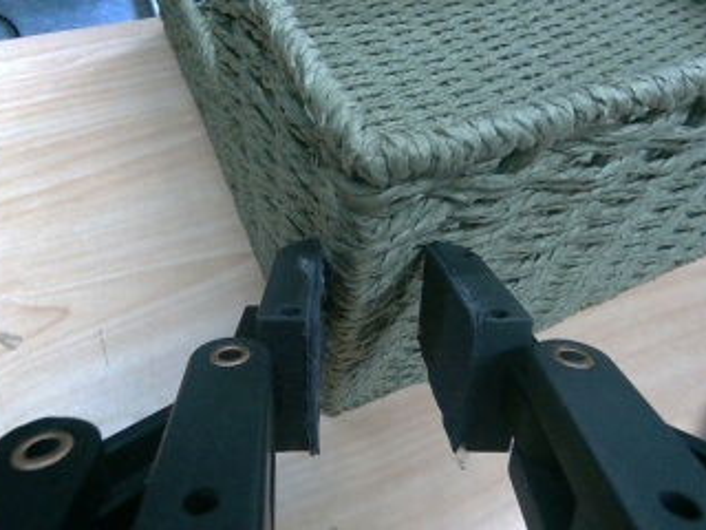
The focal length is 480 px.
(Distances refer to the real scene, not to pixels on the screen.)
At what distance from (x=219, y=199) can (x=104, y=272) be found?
0.058 m

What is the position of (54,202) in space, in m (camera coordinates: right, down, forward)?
(-0.132, -0.028, 0.204)

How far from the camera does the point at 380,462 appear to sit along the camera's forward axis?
157 mm

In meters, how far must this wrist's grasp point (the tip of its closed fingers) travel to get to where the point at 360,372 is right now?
0.032

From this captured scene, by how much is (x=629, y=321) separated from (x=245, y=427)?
18.9 cm

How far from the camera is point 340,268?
0.310 ft

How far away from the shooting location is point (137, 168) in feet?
0.719

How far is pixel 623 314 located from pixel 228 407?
18.9 centimetres

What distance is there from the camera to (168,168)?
221mm

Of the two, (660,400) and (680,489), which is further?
(660,400)

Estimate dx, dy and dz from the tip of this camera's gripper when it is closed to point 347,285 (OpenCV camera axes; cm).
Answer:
(-0.5, -0.3, -1.8)

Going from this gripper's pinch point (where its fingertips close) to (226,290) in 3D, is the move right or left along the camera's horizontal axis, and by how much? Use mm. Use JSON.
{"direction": "left", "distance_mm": 54}

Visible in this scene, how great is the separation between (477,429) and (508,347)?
0.051 ft

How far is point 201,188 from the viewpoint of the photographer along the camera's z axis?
216mm

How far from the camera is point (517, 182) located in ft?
0.316

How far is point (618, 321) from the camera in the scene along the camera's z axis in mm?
199

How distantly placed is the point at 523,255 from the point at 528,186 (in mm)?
35

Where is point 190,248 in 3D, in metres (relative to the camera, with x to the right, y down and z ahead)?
(-0.068, -0.007, 0.197)

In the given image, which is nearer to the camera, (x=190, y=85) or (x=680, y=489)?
(x=680, y=489)

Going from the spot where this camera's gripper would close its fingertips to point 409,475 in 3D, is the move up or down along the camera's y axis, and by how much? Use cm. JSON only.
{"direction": "down", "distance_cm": 6.1}

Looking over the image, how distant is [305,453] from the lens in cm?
15.6

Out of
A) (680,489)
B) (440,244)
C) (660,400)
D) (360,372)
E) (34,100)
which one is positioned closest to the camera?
(680,489)

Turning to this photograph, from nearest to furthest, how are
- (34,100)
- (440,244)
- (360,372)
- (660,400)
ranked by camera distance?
(440,244) < (360,372) < (660,400) < (34,100)

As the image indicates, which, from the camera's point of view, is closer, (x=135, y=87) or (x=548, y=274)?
(x=548, y=274)

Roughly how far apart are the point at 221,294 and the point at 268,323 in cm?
11.8

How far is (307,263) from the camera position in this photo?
0.092 metres

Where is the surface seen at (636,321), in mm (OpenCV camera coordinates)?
(115, 23, 200)
